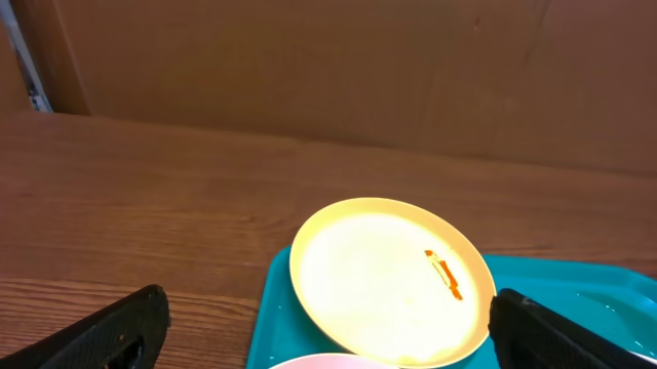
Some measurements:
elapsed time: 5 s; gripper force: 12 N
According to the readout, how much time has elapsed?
The elapsed time is 5 s.
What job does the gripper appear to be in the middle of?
It seems to be handling or sorting dishes at a tray.
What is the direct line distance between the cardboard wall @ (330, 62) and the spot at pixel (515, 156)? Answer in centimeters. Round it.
They're about 39 centimeters apart.
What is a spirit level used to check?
It is used to check whether a surface is level or upright.
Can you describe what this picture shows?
Two dark gripper fingers reach toward a pale yellow plate with an orange mark, which sits over a turquoise tray on a brown wooden surface.
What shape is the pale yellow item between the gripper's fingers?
It is round.
